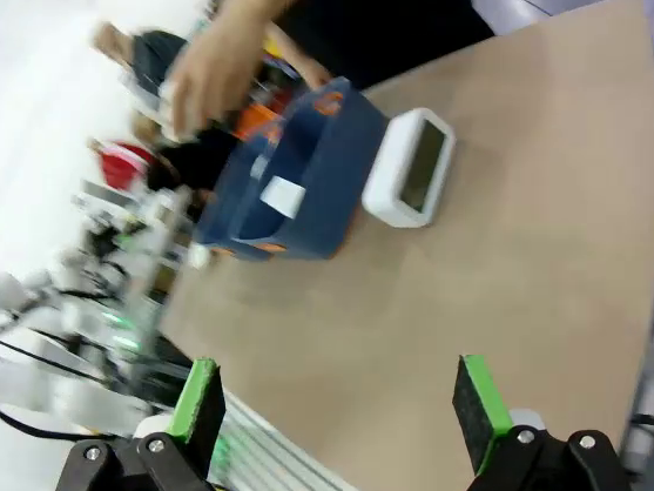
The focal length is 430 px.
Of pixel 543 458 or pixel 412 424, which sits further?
pixel 412 424

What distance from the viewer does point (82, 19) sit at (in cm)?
411.3

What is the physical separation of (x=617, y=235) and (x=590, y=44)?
244 mm

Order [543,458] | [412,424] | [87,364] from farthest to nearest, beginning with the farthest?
[87,364] > [412,424] > [543,458]

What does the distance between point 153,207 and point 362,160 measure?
205.8 centimetres

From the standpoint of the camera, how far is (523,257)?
0.367m

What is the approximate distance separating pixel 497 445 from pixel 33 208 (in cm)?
498.5

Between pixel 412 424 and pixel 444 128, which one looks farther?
pixel 444 128

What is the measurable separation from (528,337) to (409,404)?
0.456ft

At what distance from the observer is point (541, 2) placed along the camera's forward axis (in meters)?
1.610

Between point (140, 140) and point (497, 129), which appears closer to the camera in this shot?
point (497, 129)

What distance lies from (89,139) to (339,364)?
4.989m

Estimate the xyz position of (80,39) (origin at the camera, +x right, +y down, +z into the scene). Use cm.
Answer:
(-299.7, -252.1, 414.1)

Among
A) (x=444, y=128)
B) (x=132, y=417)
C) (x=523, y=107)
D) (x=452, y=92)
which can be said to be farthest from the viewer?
(x=132, y=417)

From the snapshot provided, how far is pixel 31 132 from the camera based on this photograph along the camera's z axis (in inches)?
152.08

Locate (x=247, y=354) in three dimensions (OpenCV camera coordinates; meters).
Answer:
(-0.136, 0.185, 0.699)

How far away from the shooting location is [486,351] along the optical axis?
1.168 feet

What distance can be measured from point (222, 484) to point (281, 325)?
0.499 metres

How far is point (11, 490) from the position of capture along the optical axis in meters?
2.521

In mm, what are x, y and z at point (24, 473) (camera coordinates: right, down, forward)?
(-2671, 2007, 2663)

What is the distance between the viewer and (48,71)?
3.933 metres

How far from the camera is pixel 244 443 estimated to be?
2.799ft

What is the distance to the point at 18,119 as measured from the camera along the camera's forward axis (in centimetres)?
374.3
